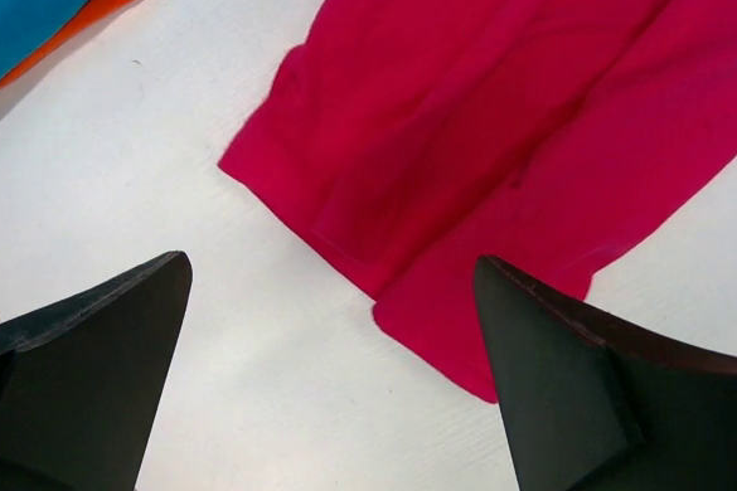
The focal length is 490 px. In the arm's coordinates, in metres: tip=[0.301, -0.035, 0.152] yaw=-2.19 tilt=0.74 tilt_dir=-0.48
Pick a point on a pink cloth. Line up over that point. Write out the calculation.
Pink cloth: at (520, 78)
Where the gripper would land: (367, 203)
Error right in the image ≈ 0.079 m
Error up in the image ≈ 0.067 m
Image right, in the arm's axes = (cos(yaw), sin(yaw)) = (cos(-2.19), sin(-2.19)) = (-0.580, -0.814)
Image up, in the arm's axes = (-sin(yaw), cos(yaw)) = (0.814, -0.580)
Move = error right × image right + error up × image up = 0.079 × (-0.580, -0.814) + 0.067 × (0.814, -0.580) = (0.009, -0.103) m
Target = tip + move = (0.301, -0.035) + (0.009, -0.103) = (0.310, -0.138) m
Distance to move = √(0.009² + (-0.103)²) = 0.103 m
Lined up before the move (within 0.02 m)? 0.103 ≥ 0.02, so no
